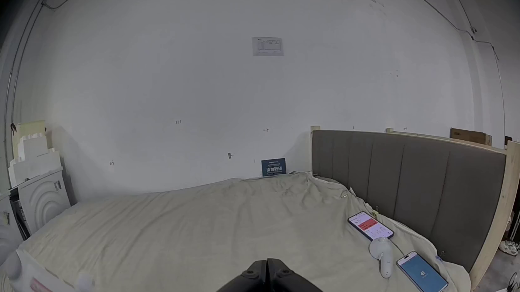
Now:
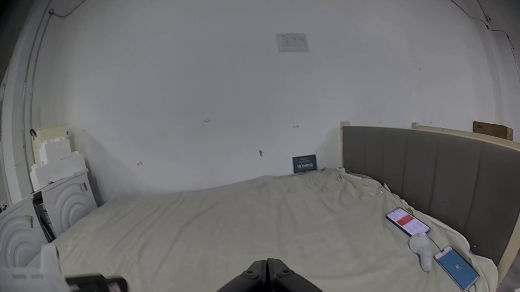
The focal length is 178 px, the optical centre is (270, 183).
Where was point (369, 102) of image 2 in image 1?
[342, 107]
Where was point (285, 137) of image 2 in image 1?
[254, 139]
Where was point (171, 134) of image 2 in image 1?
[142, 134]
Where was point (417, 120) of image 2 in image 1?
[392, 126]
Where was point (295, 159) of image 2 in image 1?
[264, 162]
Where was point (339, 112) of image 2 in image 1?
[311, 116]
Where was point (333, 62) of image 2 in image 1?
[307, 67]
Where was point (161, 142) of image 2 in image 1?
[132, 142]
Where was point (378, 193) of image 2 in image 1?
[343, 197]
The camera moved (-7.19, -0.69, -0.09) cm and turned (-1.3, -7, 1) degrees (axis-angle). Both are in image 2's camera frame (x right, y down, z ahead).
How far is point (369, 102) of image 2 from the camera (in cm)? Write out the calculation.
Same point in image 1: (342, 107)
Lens distortion: too large to triangulate
Estimated depth ≈ 118.2 cm
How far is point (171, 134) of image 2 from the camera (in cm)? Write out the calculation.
Same point in image 1: (142, 134)
Lens distortion: too large to triangulate
Estimated depth ≈ 115.0 cm
